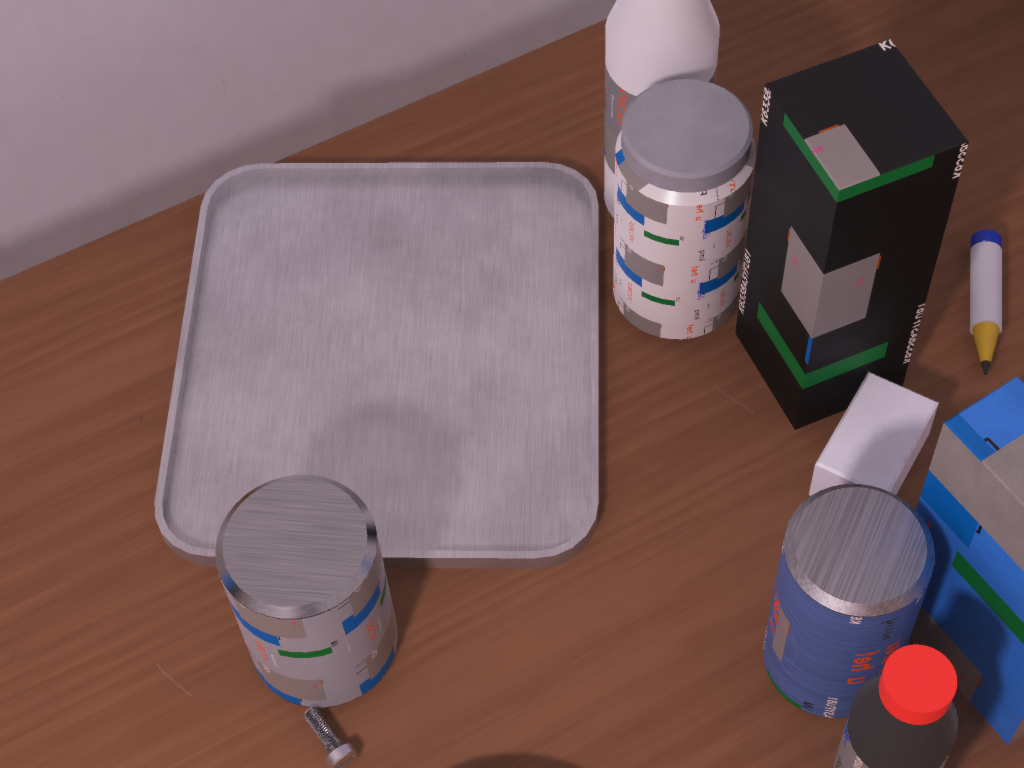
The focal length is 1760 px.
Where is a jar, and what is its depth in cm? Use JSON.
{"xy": [681, 207], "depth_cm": 88.0}
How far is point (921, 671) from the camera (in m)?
0.722
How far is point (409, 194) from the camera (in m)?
1.045
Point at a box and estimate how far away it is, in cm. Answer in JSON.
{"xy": [844, 227], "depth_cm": 80.5}
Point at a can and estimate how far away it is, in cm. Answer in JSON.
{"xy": [844, 594], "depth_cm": 76.1}
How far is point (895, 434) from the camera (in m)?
0.906
